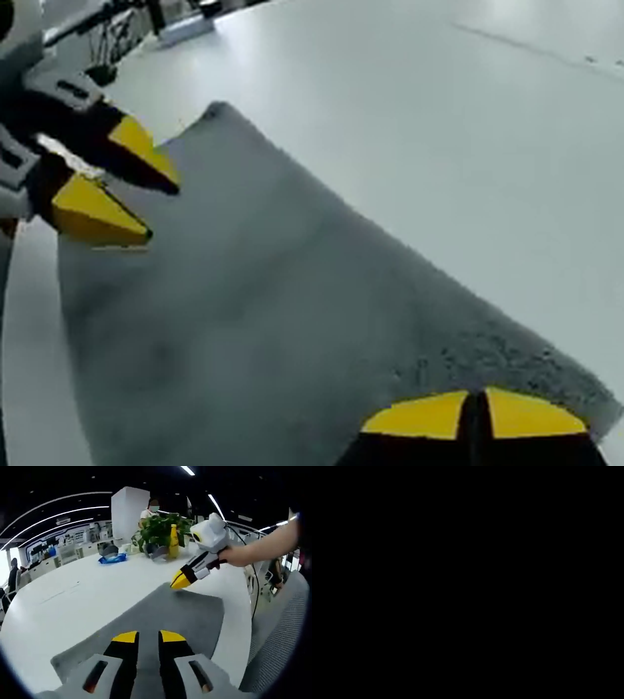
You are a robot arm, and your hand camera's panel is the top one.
Question: Which is farther away in this picture, pixel (551, 64) or the towel at (282, 338)?
Answer: pixel (551, 64)

Question: How much distance separates the camera from pixel (132, 387) in meters?
Answer: 0.184

Question: Give me the depth of pixel (290, 139). Use meters.
Answer: 0.326

Question: Tell me: pixel (448, 300) or pixel (263, 53), which is nearer the camera?
Answer: pixel (448, 300)

